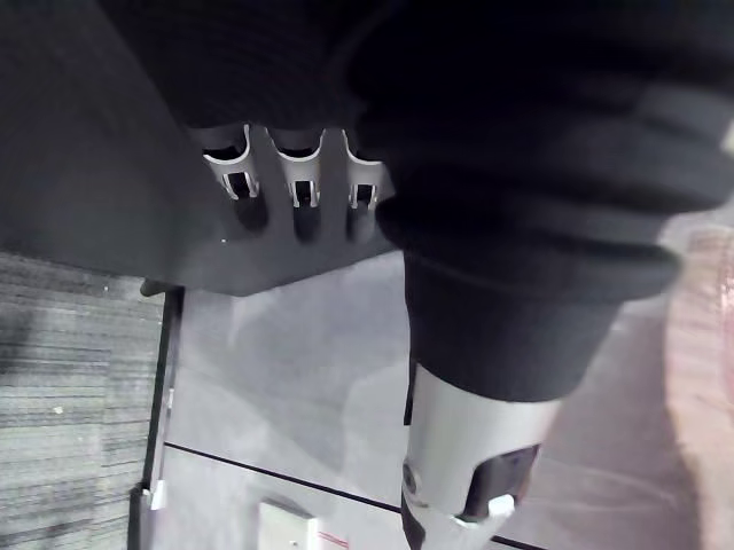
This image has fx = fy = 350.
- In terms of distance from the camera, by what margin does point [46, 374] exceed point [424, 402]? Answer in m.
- 0.426 meters more distance.
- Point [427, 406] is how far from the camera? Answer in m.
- I'd estimate 0.079 meters.
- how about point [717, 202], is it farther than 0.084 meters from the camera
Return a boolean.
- False
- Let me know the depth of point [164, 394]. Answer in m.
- Close to 0.628 meters.
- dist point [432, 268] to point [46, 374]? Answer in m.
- Looks like 0.677 meters.
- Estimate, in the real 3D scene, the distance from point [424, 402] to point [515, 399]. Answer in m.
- ~0.021 meters
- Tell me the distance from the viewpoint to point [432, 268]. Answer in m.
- Maybe 0.061 meters.
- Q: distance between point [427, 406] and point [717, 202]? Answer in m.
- The distance is about 0.062 meters.
